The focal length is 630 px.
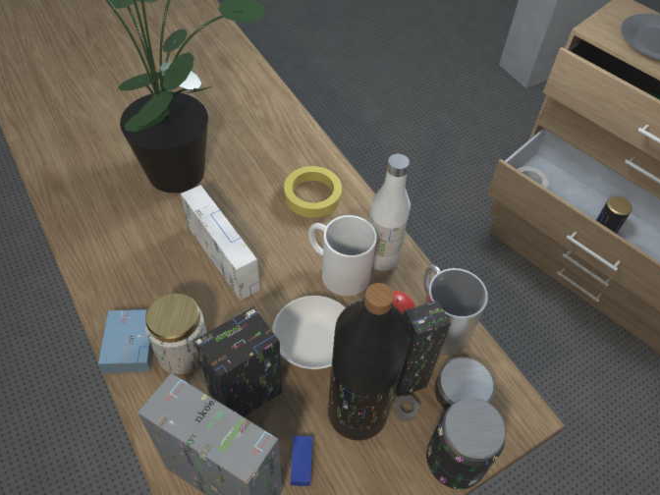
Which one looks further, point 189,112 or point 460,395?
point 189,112

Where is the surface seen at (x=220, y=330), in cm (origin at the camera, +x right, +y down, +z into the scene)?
(-13.8, 10.5, 80.0)

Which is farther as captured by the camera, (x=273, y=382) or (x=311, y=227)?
(x=311, y=227)

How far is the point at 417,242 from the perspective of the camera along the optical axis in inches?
89.33

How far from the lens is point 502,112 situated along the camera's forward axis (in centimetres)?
272.3

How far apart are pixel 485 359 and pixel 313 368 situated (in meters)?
0.271

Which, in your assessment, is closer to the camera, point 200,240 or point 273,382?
point 273,382

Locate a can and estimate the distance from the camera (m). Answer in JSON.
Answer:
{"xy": [464, 381], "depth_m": 0.903}

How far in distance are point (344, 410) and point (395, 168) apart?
339 mm

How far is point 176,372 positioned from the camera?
923mm

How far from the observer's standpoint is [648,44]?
65.06 inches

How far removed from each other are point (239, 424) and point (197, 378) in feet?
0.847

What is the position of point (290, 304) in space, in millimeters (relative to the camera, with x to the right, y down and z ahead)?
(-61, 89, 974)

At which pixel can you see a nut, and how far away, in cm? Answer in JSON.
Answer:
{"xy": [410, 402], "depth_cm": 90.7}

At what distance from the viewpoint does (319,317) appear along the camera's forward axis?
0.991 m

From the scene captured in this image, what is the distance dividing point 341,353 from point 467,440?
0.200 m

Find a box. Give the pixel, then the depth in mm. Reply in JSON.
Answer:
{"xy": [210, 442], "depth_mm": 677}

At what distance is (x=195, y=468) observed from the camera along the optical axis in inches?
29.24

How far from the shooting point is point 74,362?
76.29 inches

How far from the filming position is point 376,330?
0.676 meters
